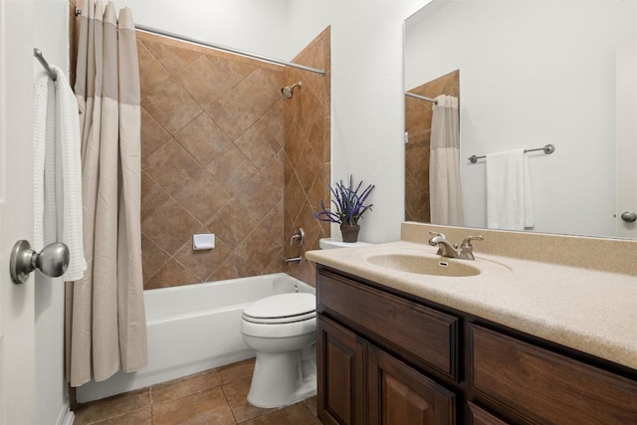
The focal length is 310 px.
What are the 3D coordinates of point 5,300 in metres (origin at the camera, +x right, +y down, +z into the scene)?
(-0.45, 0.13, 0.45)

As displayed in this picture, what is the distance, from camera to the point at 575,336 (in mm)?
512

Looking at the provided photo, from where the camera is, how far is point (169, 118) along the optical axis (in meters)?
2.25

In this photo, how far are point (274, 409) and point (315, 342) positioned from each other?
377 mm

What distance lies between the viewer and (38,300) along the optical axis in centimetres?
102

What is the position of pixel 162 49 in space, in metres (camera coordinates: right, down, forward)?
(-1.12, -1.18, 2.22)

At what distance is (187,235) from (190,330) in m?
0.72

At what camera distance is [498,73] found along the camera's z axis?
4.01 ft

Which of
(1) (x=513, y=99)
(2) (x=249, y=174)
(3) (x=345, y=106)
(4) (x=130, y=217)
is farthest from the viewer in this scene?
(2) (x=249, y=174)

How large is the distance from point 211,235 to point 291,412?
1357 mm

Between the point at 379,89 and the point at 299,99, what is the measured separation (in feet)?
3.02

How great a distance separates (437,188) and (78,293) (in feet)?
5.92

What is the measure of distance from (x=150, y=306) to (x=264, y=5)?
8.36ft

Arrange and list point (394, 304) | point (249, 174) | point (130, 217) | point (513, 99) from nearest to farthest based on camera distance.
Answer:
1. point (394, 304)
2. point (513, 99)
3. point (130, 217)
4. point (249, 174)

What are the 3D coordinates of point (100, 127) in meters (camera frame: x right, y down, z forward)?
(-1.14, -0.44, 1.60)

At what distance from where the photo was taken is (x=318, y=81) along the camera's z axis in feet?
7.27

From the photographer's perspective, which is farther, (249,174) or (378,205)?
(249,174)

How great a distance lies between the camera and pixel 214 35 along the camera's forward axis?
2.43 m

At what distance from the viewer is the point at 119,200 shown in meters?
1.67

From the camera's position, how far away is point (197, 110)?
233cm

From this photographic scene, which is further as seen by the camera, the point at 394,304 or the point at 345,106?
the point at 345,106

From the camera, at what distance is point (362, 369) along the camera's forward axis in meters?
1.04

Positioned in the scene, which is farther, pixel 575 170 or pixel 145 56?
pixel 145 56
